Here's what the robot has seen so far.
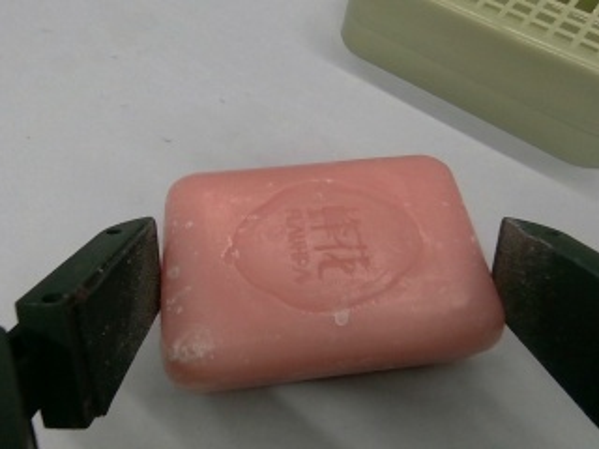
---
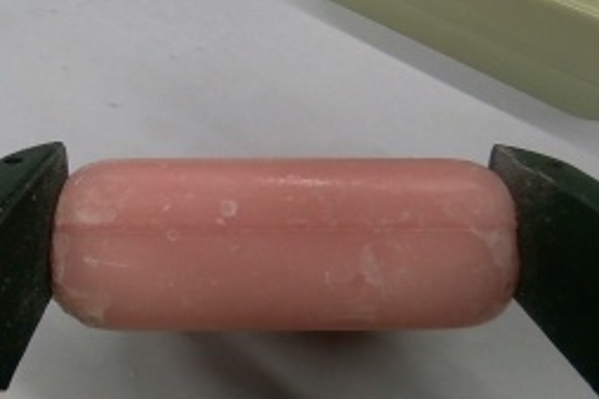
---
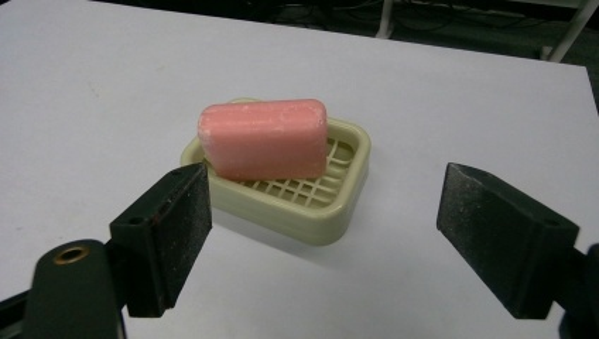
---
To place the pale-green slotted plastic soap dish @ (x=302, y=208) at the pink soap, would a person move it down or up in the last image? up
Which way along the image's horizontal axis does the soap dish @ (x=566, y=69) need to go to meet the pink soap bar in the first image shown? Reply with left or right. left
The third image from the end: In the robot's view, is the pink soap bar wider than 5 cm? yes
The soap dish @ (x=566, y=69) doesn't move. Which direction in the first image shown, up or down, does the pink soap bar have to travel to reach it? up
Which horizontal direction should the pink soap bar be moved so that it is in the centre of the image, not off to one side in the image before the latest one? right
